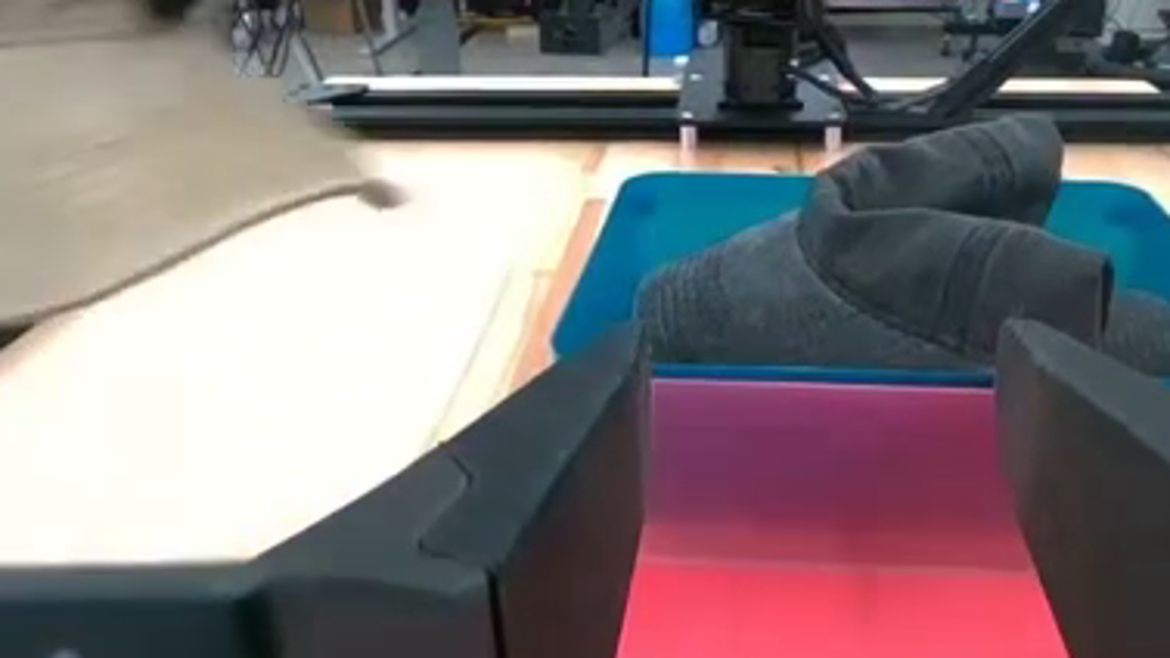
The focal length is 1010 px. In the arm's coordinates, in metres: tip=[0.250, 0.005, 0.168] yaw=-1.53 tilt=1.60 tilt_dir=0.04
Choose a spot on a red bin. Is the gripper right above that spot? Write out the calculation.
Red bin: at (858, 544)
Spot straight below the gripper: below the image
Gap right in the image ≈ 0.033 m
Gap up in the image ≈ 0.196 m
Image right, in the arm's axes = (cos(yaw), sin(yaw)) = (cos(-1.53), sin(-1.53)) = (0.041, -0.999)
Image up, in the arm's axes = (-sin(yaw), cos(yaw)) = (0.999, 0.041)
Move = gap right × image right + gap up × image up = 0.033 × (0.041, -0.999) + 0.196 × (0.999, 0.041) = (0.197, -0.025) m
New position = tip + move = (0.250, 0.005) + (0.197, -0.025) = (0.447, -0.020) m
Length of the move = √(0.197² + (-0.025)²) = 0.199 m
Lined up (within 0.02 m)? 0.199 ≥ 0.02, so no
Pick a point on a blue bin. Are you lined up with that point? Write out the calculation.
Blue bin: at (665, 221)
Spot straight below the gripper: below the image
Gap right in the image ≈ -0.047 m
Gap up in the image ≈ 0.387 m
Image right, in the arm's axes = (cos(yaw), sin(yaw)) = (cos(-1.53), sin(-1.53)) = (0.041, -0.999)
Image up, in the arm's axes = (-sin(yaw), cos(yaw)) = (0.999, 0.041)
Move = gap right × image right + gap up × image up = -0.047 × (0.041, -0.999) + 0.387 × (0.999, 0.041) = (0.385, 0.063) m
New position = tip + move = (0.250, 0.005) + (0.385, 0.063) = (0.635, 0.068) m
Length of the move = √(0.385² + 0.063²) = 0.390 m
Lined up (within 0.02 m)? 0.390 ≥ 0.02, so no
